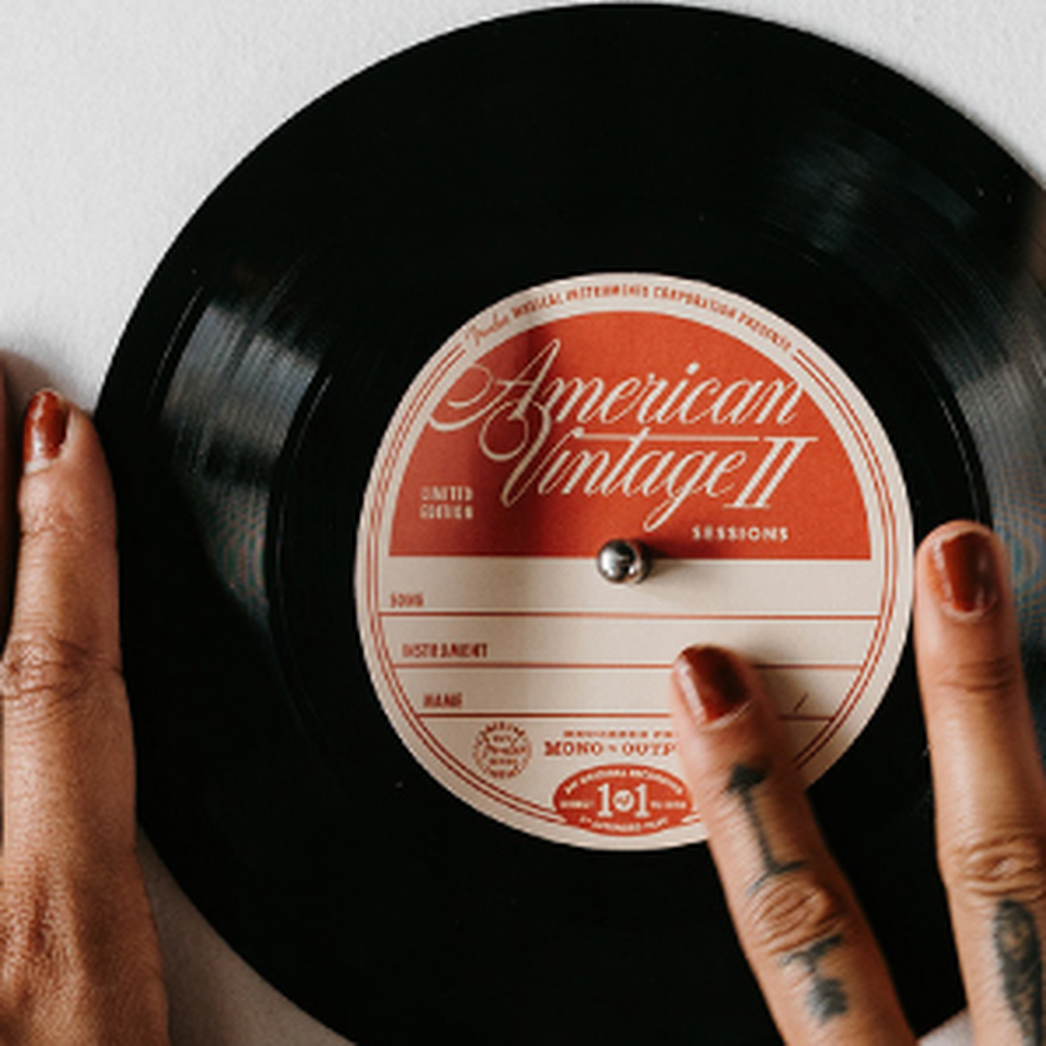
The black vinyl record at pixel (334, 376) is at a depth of 0.233 m.
